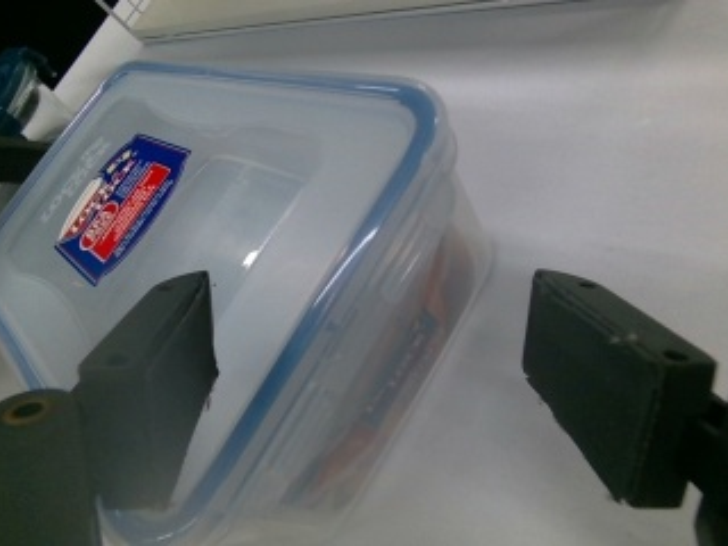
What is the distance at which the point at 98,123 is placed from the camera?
0.201 m

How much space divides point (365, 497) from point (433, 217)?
8.5cm

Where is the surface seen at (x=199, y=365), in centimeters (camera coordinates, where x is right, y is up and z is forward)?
(-2.9, -1.6, 8.4)

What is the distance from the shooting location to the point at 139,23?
0.393 m

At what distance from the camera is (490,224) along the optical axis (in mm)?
168

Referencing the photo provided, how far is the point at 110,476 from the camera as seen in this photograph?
0.066m

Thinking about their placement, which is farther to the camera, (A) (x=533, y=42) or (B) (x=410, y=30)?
(B) (x=410, y=30)

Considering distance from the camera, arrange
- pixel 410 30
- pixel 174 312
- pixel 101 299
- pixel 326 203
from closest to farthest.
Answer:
pixel 174 312 → pixel 326 203 → pixel 101 299 → pixel 410 30

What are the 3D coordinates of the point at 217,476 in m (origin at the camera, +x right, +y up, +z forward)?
(-0.030, -0.042, 0.099)

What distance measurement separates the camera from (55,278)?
158 mm

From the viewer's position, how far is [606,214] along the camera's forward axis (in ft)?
0.496

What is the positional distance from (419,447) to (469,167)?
99mm

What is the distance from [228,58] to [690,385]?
0.314 m

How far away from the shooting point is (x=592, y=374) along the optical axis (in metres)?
0.082

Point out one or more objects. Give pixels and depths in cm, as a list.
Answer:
- box (221, 240): 12.8 cm

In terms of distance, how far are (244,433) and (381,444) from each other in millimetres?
61

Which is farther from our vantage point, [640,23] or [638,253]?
[640,23]

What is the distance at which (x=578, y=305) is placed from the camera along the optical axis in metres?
0.085
